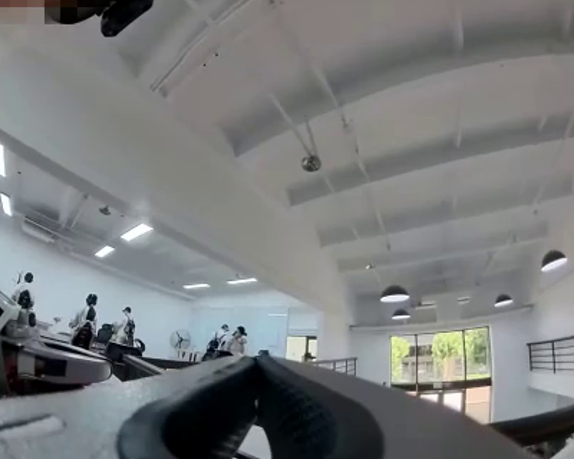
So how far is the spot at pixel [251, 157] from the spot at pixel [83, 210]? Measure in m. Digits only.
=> 4.47
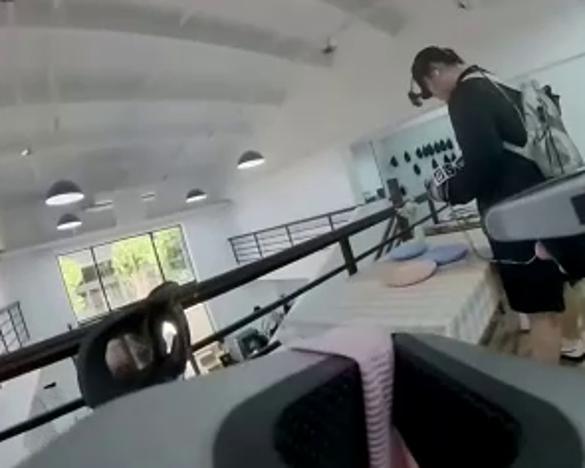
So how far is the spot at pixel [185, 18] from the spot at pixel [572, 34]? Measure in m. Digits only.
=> 5.18
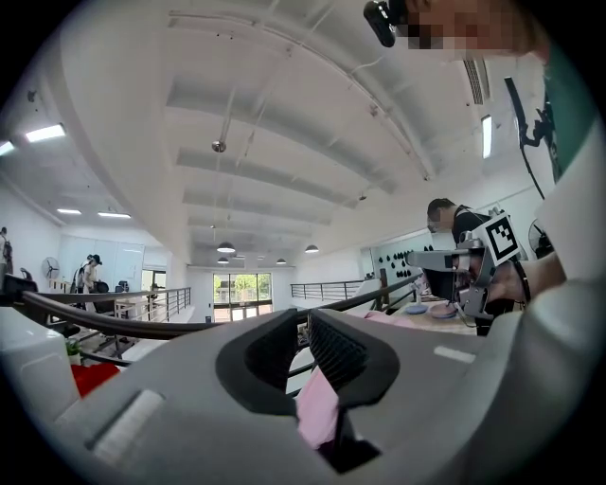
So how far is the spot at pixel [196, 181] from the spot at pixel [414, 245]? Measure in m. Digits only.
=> 8.04
